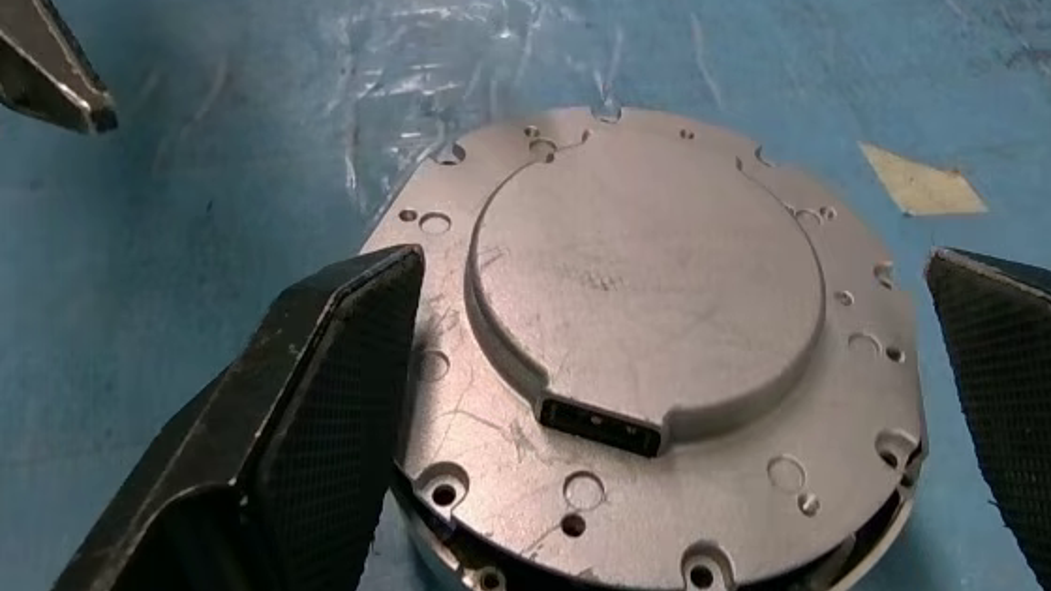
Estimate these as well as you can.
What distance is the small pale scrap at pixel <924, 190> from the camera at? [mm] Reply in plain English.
200 millimetres, roughly.
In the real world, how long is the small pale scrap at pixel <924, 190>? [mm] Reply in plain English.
29 millimetres end to end.
